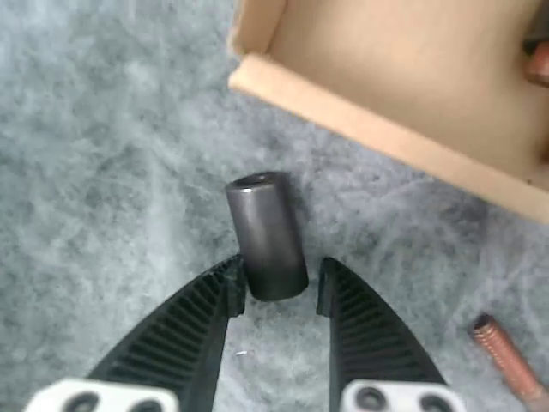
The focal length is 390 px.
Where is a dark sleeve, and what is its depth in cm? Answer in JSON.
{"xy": [267, 234], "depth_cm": 11.4}
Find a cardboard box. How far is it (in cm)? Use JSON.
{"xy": [369, 129], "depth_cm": 8.2}
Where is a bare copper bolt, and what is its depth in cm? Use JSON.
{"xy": [506, 348], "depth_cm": 13.0}
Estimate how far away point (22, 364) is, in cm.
14.3
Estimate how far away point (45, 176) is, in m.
0.130
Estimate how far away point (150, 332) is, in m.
0.091
